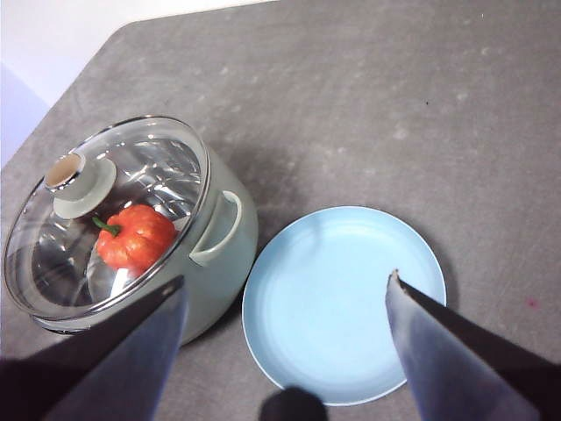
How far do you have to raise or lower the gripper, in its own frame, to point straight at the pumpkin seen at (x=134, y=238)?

Shift 0.102 metres down.

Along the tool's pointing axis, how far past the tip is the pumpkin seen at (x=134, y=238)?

The pumpkin seen at (x=134, y=238): 0.253 metres.

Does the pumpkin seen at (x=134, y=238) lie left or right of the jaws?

Confirmed: left.

